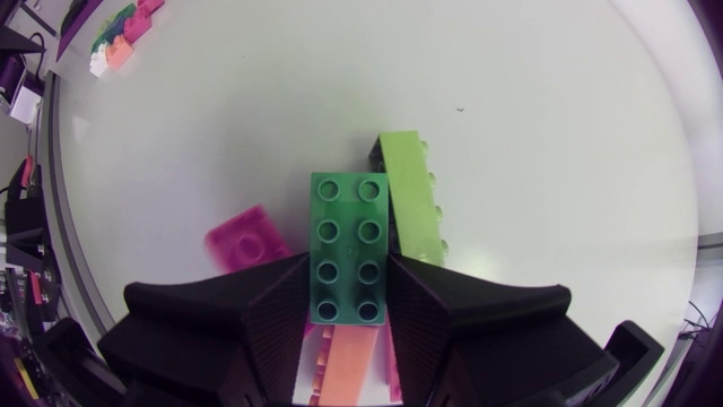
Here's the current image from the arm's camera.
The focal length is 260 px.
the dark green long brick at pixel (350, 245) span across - 0.032 m
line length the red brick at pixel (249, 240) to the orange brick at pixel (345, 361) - 0.074 m
